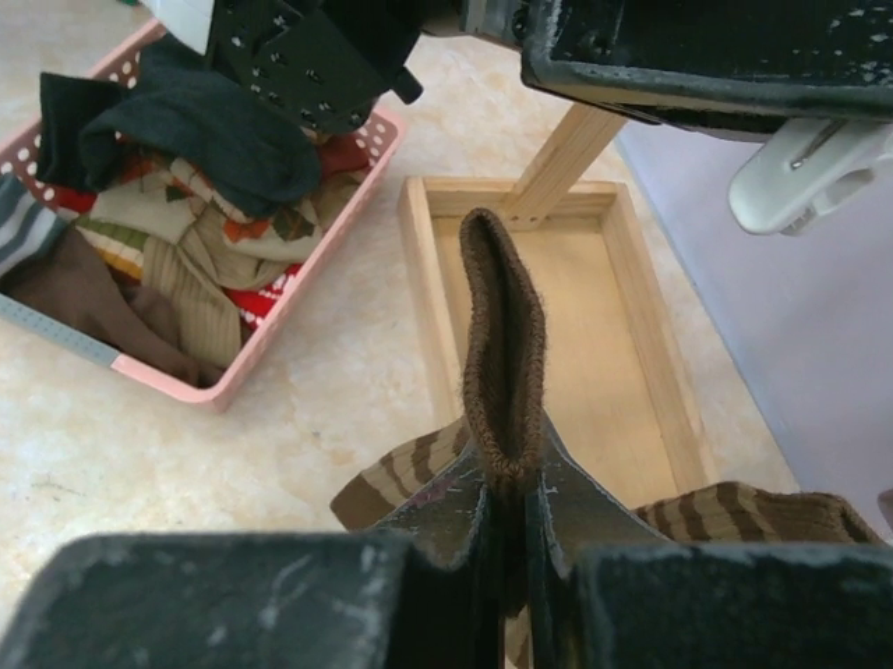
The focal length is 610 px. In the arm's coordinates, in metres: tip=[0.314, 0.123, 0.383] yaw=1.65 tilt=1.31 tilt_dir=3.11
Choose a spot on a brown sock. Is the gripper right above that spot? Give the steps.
Brown sock: at (63, 286)
Going straight down, the gripper lands at: (336, 547)
Offset right in the image ~ -0.212 m
Offset up in the image ~ 0.160 m
Image right, in the arm's axes = (cos(yaw), sin(yaw)) = (cos(1.65), sin(1.65)) = (-0.079, 0.997)
Image up, in the arm's axes = (-sin(yaw), cos(yaw)) = (-0.997, -0.079)
Move = offset right * image right + offset up * image up = -0.212 * (-0.079, 0.997) + 0.160 * (-0.997, -0.079) = (-0.143, -0.224) m
New position = tip + move = (0.314, 0.123) + (-0.143, -0.224) = (0.171, -0.101) m
Length of the move = sqrt((-0.143)**2 + (-0.224)**2) = 0.266 m
Lined up (within 0.02 m)? 0.266 >= 0.02, so no
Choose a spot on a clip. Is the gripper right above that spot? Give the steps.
Clip: at (823, 159)
Going straight down, the gripper lands at: (336, 547)
Offset right in the image ~ 0.025 m
Offset up in the image ~ 0.029 m
Image right, in the arm's axes = (cos(yaw), sin(yaw)) = (cos(1.65), sin(1.65)) = (-0.079, 0.997)
Image up, in the arm's axes = (-sin(yaw), cos(yaw)) = (-0.997, -0.079)
Move = offset right * image right + offset up * image up = 0.025 * (-0.079, 0.997) + 0.029 * (-0.997, -0.079) = (-0.031, 0.023) m
New position = tip + move = (0.314, 0.123) + (-0.031, 0.023) = (0.283, 0.146) m
Length of the move = sqrt((-0.031)**2 + 0.023**2) = 0.039 m
Lined up (within 0.02 m)? 0.039 >= 0.02, so no
